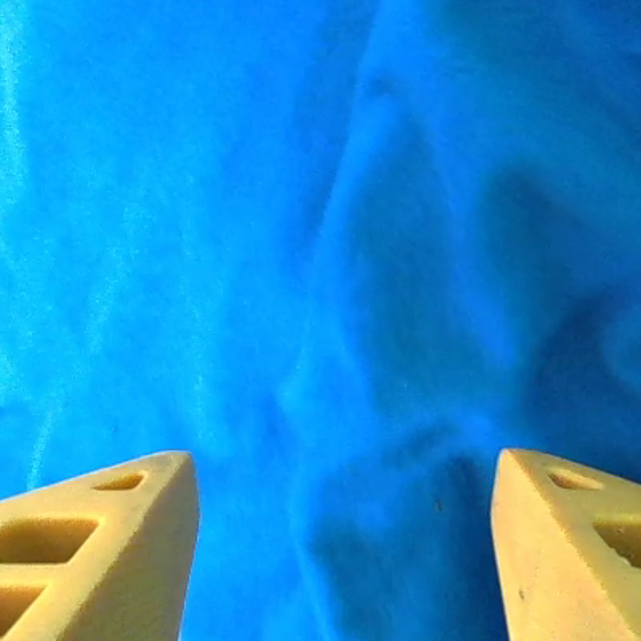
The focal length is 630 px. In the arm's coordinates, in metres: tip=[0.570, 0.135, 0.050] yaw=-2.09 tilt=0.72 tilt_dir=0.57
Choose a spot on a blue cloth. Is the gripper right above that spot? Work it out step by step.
Blue cloth: pixel (337, 185)
Where the gripper would land: (416, 435)
Gap right in the picture ≈ -0.016 m
Gap up in the picture ≈ 0.043 m
Picture right, in the arm's axes = (cos(yaw), sin(yaw)) = (cos(-2.09), sin(-2.09)) = (-0.496, -0.868)
Picture up, in the arm's axes = (-sin(yaw), cos(yaw)) = (0.868, -0.496)
Move = gap right · picture right + gap up · picture up = -0.016 · (-0.496, -0.868) + 0.043 · (0.868, -0.496) = (0.045, -0.007) m
Target = tip + move = (0.570, 0.135) + (0.045, -0.007) = (0.615, 0.128) m
Length of the move = √(0.045² + (-0.007)²) = 0.046 m
Lined up (within 0.02 m)? 0.046 ≥ 0.02, so no
